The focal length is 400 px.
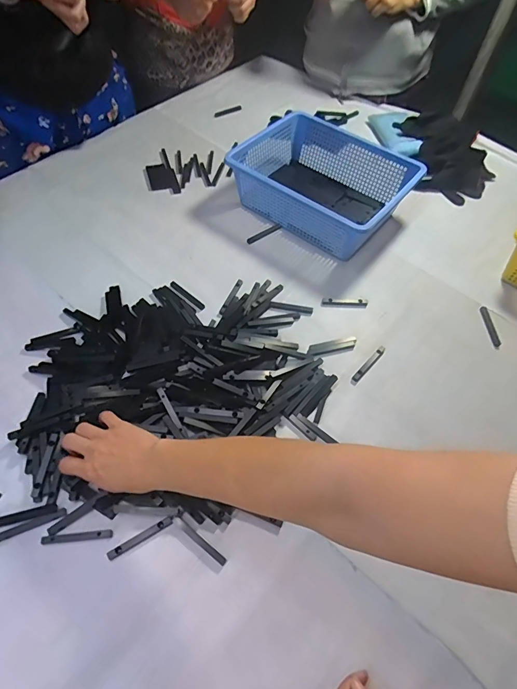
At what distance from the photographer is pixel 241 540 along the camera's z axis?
459 millimetres

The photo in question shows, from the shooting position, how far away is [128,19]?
87.3 centimetres

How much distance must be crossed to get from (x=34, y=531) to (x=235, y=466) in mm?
282

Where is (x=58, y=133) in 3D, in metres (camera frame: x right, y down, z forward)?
(-0.405, -0.429, 0.807)

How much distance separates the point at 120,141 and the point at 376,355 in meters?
0.74

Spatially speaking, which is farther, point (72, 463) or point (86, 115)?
point (86, 115)

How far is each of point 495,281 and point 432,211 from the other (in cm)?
24.5

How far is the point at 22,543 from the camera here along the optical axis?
1.460 feet

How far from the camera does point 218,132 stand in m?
0.94

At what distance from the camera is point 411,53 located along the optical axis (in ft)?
3.02

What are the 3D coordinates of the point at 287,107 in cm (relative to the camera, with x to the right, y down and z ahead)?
(7.4, -59.5, 99.7)

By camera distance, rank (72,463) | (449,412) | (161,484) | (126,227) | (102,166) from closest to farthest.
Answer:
1. (161,484)
2. (72,463)
3. (449,412)
4. (126,227)
5. (102,166)

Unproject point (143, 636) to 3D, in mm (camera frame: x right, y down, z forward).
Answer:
(-120, 303, 413)

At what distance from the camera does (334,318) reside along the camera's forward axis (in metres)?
0.65

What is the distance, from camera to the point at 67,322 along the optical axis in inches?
24.32

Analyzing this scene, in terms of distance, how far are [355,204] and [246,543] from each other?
2.093 ft

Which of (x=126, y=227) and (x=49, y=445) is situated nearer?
(x=49, y=445)

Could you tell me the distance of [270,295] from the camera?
0.67m

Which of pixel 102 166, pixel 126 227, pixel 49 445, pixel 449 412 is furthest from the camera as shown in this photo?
pixel 102 166

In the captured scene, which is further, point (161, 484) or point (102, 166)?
point (102, 166)

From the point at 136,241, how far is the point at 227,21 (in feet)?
2.08

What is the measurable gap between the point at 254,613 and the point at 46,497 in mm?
273

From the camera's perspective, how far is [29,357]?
576 mm
